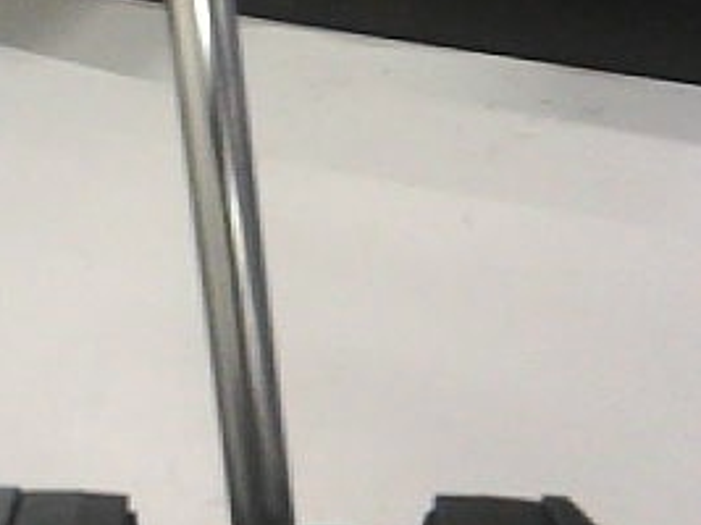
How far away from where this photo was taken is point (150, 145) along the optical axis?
2.788ft

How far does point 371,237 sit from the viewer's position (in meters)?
0.764

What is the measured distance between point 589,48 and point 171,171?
11.52 inches

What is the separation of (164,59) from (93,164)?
0.112 meters

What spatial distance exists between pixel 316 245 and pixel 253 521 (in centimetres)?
65.9

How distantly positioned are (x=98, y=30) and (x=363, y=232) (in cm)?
32.1

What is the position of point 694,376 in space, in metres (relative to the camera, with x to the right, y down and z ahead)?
(0.172, 0.057, 0.666)

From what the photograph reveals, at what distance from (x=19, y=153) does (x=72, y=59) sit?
0.115m

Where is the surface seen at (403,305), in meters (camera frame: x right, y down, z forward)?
(0.029, 0.024, 0.719)

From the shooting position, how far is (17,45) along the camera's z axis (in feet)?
3.137

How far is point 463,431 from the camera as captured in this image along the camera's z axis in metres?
0.648

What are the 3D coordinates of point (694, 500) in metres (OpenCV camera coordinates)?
(0.158, 0.109, 0.610)

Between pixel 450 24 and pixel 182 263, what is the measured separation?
11.14 inches

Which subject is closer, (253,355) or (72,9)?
(253,355)

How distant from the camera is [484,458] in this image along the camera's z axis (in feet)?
2.087

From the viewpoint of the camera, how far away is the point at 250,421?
0.404ft

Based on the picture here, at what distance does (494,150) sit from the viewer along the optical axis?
2.681 ft

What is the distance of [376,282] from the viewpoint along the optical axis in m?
0.735

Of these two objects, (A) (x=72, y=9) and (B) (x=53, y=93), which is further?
(A) (x=72, y=9)

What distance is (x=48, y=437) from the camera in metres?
0.664

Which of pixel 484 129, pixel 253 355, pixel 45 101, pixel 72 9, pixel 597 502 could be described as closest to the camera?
pixel 253 355

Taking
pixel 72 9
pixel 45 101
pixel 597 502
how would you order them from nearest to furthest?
pixel 597 502 < pixel 45 101 < pixel 72 9
